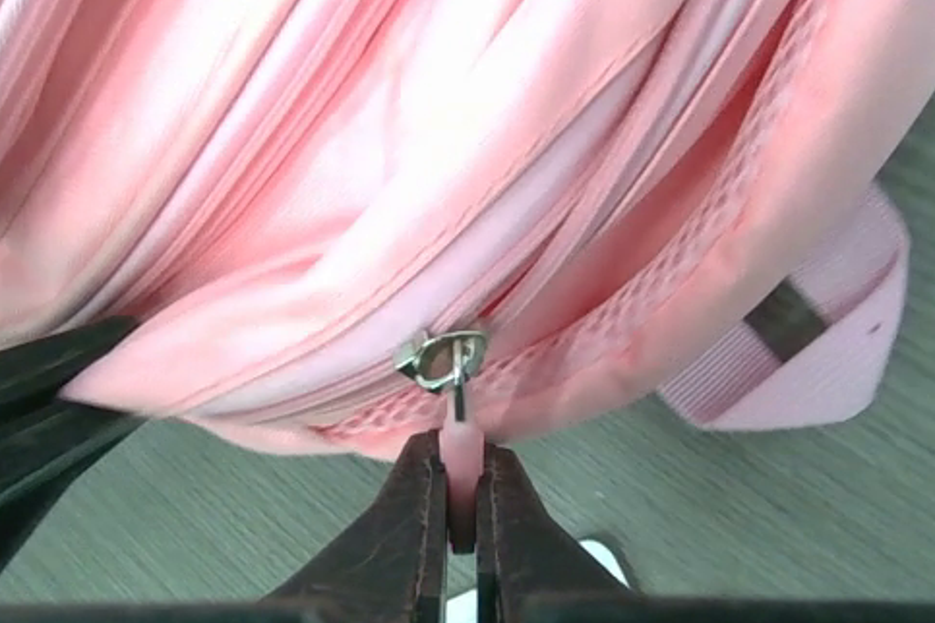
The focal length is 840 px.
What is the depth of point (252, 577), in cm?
27.6
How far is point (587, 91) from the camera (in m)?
0.10
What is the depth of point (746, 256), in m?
0.12
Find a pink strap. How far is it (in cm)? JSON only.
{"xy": [788, 372], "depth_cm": 17.8}
